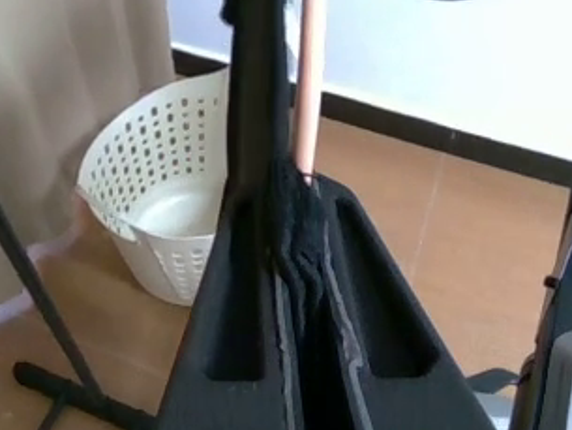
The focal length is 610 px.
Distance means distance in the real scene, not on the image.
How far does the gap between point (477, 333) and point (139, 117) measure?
34.26 inches

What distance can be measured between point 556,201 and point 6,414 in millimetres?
1388

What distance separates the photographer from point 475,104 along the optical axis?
5.045 ft

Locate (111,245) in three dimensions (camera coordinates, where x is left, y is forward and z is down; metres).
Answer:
(0.422, 1.453, 0.072)

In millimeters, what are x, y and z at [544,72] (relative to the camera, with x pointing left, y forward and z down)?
(-584, 1404, -322)

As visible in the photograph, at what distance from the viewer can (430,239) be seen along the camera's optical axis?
4.948 feet

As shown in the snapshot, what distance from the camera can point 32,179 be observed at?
4.014 feet

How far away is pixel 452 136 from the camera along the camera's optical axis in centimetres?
162.9

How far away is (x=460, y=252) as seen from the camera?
1.49 metres

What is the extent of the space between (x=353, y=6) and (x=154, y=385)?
3.156 feet

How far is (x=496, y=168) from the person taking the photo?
1659 millimetres

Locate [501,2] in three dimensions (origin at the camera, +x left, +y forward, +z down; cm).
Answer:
(-45.5, 131.0, -44.8)

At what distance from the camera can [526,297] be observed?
1.41 metres

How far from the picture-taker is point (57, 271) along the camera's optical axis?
4.600 ft

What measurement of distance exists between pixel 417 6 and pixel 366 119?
0.38 metres

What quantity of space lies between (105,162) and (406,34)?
2.469ft

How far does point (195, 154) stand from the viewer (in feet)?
4.73
